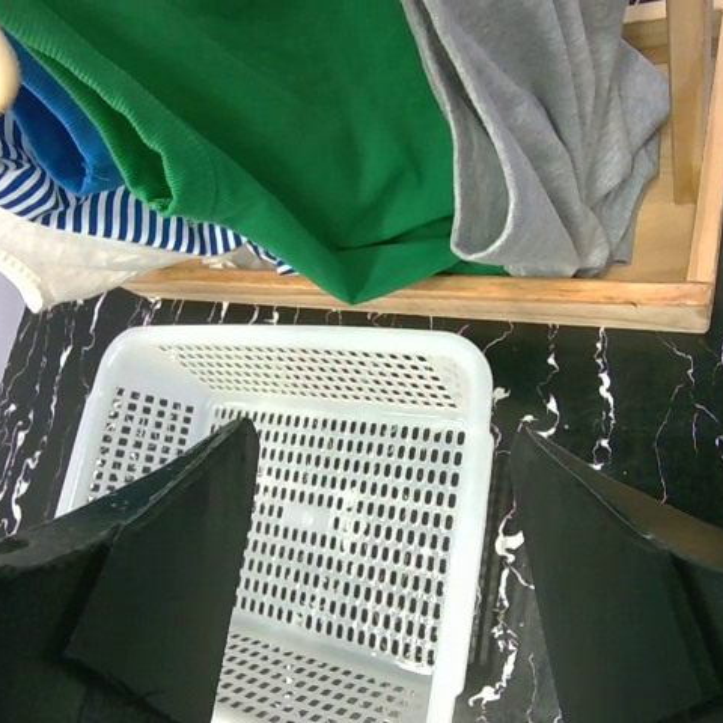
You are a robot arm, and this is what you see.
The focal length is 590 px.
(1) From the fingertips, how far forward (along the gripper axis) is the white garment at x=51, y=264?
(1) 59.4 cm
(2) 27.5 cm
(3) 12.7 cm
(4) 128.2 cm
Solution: (2)
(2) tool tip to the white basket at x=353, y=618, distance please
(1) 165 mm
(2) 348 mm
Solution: (2)
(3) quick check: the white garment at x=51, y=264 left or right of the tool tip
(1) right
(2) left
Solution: (2)
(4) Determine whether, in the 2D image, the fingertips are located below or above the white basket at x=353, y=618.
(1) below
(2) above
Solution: (2)
